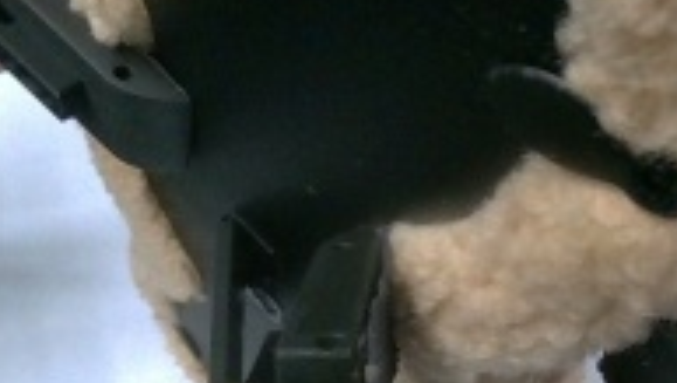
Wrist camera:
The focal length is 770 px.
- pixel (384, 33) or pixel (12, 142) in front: Pixel (384, 33)
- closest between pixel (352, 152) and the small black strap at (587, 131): The small black strap at (587, 131)
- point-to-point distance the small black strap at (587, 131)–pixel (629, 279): 1.7 cm
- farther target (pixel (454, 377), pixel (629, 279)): Pixel (454, 377)
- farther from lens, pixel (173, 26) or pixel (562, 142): Pixel (173, 26)
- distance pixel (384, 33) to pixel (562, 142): 2.7 cm
